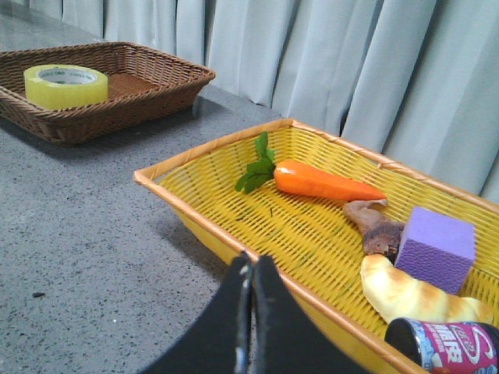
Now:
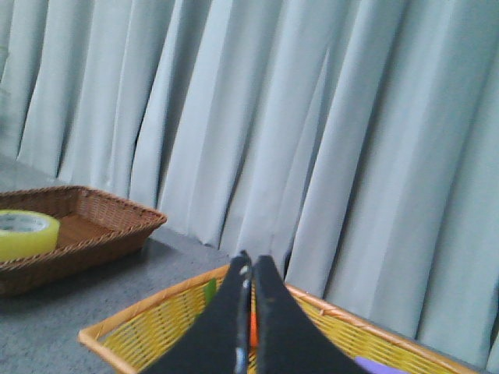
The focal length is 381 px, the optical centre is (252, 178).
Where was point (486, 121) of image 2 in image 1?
out of view
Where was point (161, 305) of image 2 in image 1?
[213, 154]
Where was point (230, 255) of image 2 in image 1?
[282, 115]
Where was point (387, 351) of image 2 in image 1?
[448, 204]
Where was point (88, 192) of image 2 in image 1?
[134, 49]
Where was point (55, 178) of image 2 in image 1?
[102, 38]
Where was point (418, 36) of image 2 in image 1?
out of view
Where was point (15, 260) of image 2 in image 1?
[67, 109]
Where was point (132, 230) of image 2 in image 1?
[180, 84]
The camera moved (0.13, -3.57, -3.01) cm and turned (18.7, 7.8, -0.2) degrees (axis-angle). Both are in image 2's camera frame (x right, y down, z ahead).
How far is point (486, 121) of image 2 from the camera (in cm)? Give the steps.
In image 1: out of view, so can't triangulate
Depth by eye ≈ 58.5 cm
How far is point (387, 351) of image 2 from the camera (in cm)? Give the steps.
In image 1: (448, 204)
Lens distortion: small
Without the rotation = (448, 204) rotated by (-18.7, -7.8, 0.2) degrees = (398, 332)
Parallax in y = 332 − 351 = -19 px
Pixels from centre = 332 − 178 = 154 px
Depth = (focal length × move down − pixels from centre × move ahead) / parallax = (381 × (-3.57) − 154 × (-3.01)) / (-19) = (-1360.17 − (-463.54)) / (-19) = -896.63 / (-19) = 47.2 cm
